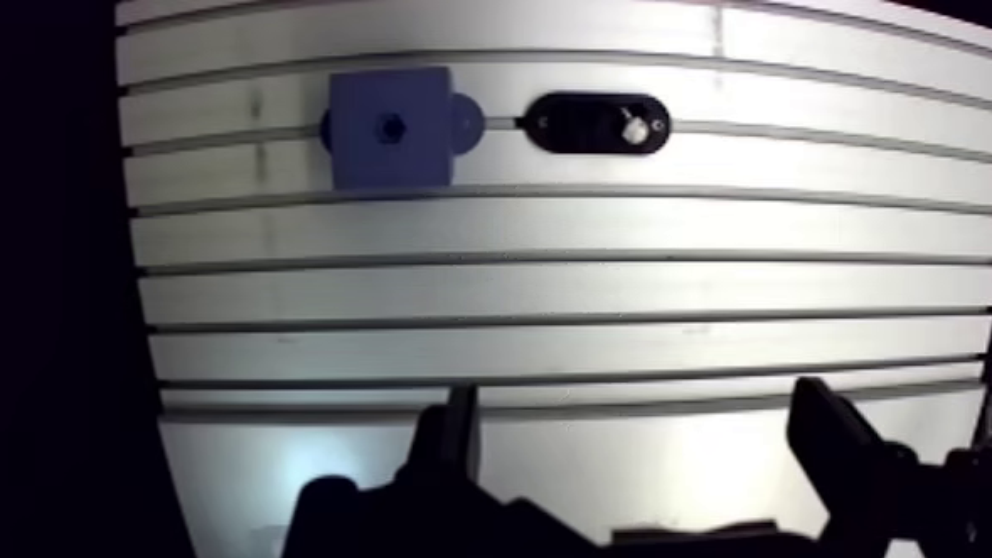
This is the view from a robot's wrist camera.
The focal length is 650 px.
deeper of the slotted aluminium table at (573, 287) and the blue block ... the slotted aluminium table
the black oval holder longest visible dimension ... 112 mm
the blue block at (389, 128) / the black oval holder at (598, 123) distance ... 149 mm
